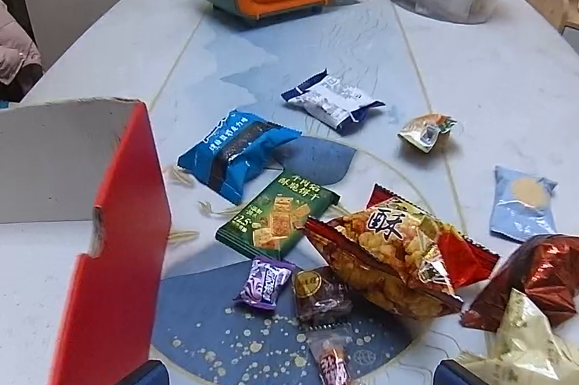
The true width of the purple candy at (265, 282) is 0.9 inches.
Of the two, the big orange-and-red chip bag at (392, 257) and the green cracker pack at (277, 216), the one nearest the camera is the big orange-and-red chip bag.
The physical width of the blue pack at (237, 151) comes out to 2.1 inches.
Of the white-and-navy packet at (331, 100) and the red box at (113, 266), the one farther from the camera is the white-and-navy packet.
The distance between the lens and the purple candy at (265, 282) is 11.4 inches.
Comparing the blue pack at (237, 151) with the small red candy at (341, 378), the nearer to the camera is the small red candy.
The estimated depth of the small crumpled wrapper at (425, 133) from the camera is 14.6 inches.
